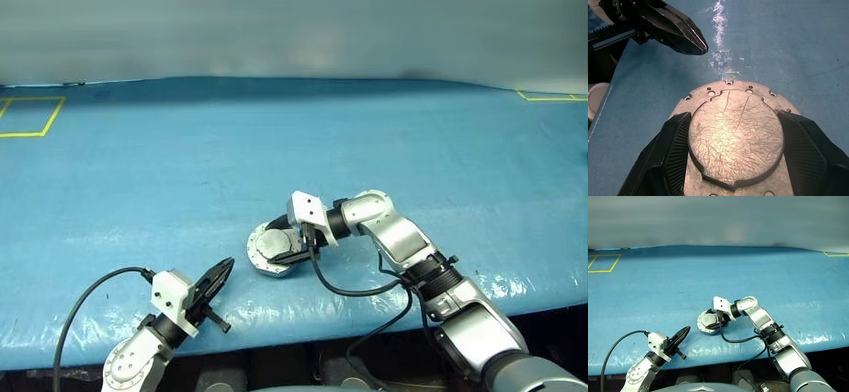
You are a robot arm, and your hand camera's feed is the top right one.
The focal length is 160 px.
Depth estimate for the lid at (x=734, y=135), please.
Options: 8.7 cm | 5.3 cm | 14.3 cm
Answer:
8.7 cm
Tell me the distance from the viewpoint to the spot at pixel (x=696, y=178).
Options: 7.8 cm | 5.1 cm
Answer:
7.8 cm
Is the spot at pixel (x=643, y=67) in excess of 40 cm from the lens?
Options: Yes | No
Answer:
No
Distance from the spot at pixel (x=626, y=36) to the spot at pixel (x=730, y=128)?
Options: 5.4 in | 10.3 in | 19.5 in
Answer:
5.4 in
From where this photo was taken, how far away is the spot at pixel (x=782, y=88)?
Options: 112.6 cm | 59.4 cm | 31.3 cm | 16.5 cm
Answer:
16.5 cm
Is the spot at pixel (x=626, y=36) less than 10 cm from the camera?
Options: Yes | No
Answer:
No
